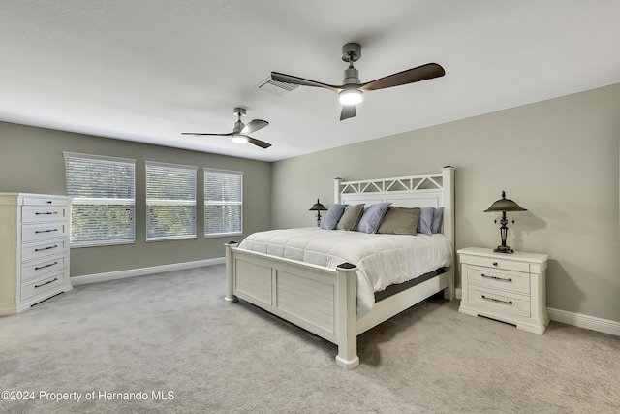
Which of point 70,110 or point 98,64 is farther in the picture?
point 70,110

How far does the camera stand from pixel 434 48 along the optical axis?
196 centimetres

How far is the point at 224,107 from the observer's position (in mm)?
3088

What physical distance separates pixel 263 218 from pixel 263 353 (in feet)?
14.9

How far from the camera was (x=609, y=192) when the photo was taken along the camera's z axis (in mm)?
2568

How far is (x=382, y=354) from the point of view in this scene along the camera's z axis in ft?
7.16

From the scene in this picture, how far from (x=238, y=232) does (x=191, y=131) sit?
2673 millimetres

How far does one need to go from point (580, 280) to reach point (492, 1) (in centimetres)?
280

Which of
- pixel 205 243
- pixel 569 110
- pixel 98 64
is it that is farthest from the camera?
pixel 205 243

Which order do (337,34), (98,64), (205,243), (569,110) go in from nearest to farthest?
1. (337,34)
2. (98,64)
3. (569,110)
4. (205,243)

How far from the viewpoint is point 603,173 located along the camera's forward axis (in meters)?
2.60

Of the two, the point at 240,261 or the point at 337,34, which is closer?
the point at 337,34

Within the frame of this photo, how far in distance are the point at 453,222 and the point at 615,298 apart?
1.56 meters

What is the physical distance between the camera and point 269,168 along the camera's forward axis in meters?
6.66

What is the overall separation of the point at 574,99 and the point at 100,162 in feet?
20.6

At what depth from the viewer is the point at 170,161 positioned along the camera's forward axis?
200 inches

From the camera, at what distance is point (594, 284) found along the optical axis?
2.65 meters

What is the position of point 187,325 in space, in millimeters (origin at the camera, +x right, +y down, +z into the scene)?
(-1224, 1181, 2725)

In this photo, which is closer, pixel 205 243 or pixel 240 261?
pixel 240 261

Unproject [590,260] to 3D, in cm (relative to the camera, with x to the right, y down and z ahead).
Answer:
(275, 52, 268)

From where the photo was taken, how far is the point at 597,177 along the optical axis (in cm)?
263

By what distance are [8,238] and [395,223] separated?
14.7 feet

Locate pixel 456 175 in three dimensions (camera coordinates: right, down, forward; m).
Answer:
(1.93, -0.42, 3.58)
